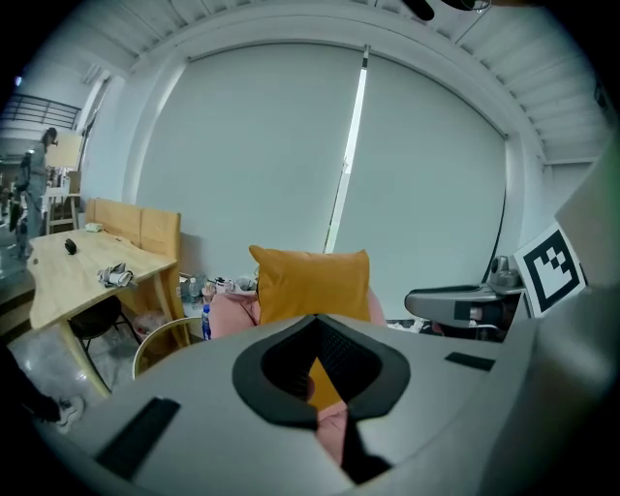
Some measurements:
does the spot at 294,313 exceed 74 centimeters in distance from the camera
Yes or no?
no
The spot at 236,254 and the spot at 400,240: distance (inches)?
My estimate is 43.7 inches.
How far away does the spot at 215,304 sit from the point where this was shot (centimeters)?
The camera is 31.9 centimeters from the spot at 215,304.
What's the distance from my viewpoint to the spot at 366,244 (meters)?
Its depth is about 0.883 meters.
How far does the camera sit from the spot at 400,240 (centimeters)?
Its depth is about 88.0 centimeters.
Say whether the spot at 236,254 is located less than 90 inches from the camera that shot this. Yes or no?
yes
